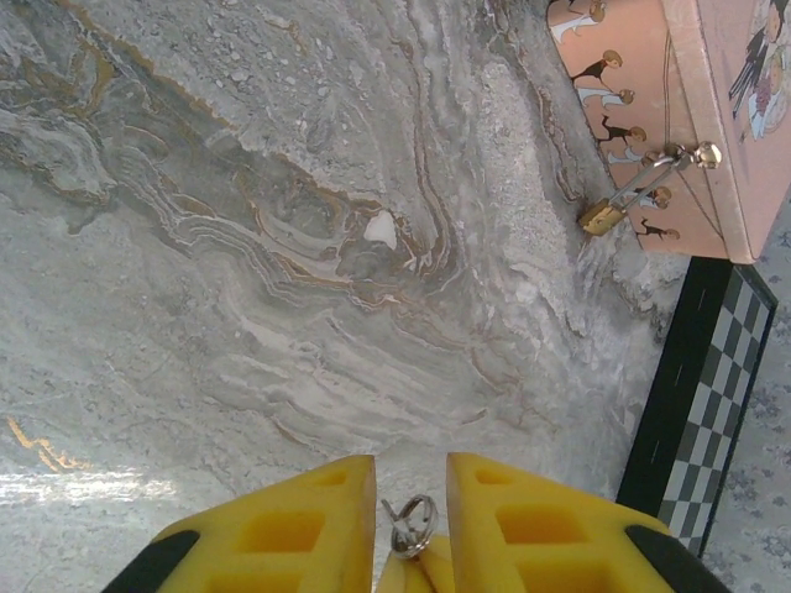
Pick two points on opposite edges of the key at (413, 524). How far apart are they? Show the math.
Physical span: about 1.2 cm
Endpoints: (392, 529), (438, 519)
Span in the image = sqrt((438 - 392)^2 + (529 - 519)^2) = 47 px
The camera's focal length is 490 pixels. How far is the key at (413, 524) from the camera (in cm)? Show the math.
Distance = focal length * physical span / span in the image = 490 * 1.2 / 47 = 12.5 cm
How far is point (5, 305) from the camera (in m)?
0.160
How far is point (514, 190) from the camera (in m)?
0.312
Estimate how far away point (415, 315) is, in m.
0.276
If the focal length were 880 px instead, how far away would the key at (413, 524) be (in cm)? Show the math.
Distance = focal length * physical span / span in the image = 880 * 1.2 / 47 = 22.5 cm
